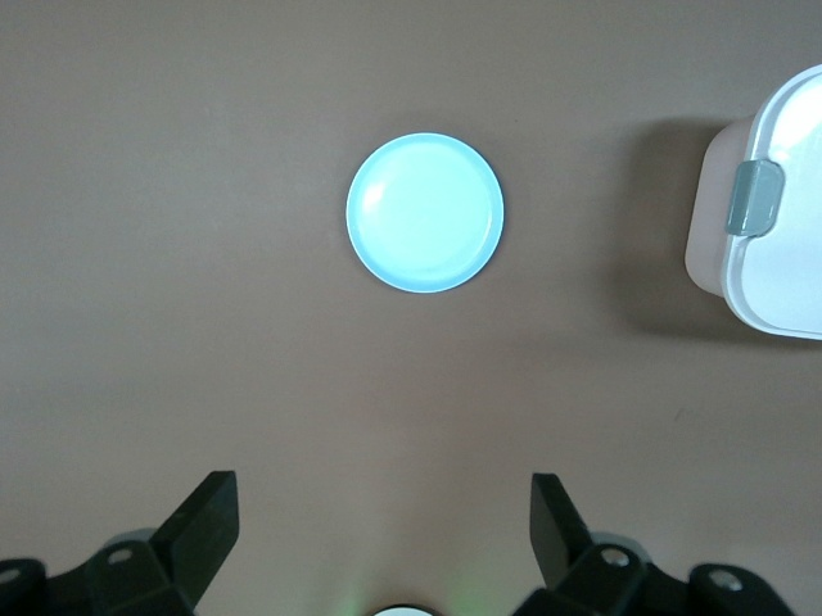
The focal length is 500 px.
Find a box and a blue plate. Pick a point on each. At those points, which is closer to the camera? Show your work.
Box: at (769, 212), depth ≈ 43.7 cm
Blue plate: at (424, 212), depth ≈ 59.7 cm
Depths: 43.7 < 59.7
Closer to the camera: box
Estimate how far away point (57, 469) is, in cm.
69.3
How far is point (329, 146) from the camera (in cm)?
59.5
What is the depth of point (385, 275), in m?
0.61
